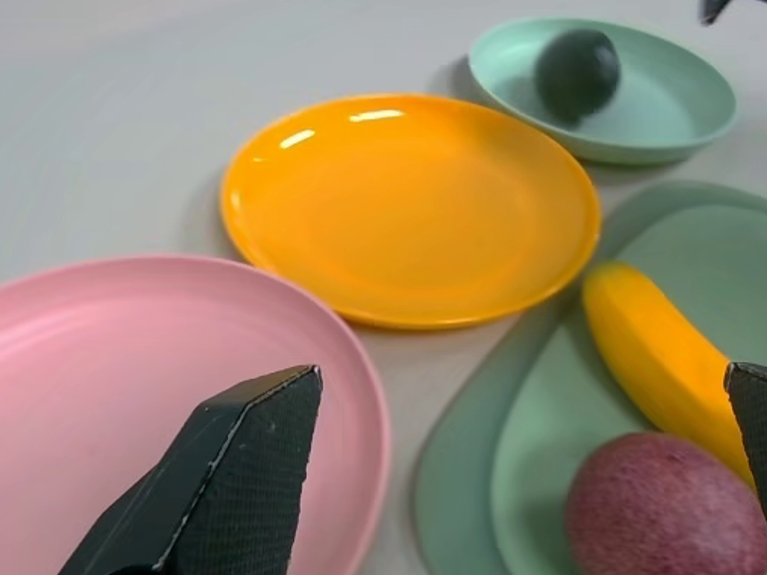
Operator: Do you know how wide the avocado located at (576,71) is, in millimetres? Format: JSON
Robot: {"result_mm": 57}
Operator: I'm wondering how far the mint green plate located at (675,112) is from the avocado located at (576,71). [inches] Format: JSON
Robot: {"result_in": 3.8}
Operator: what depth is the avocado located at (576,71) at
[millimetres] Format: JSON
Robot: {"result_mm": 379}
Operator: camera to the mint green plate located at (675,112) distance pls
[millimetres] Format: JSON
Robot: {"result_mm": 430}
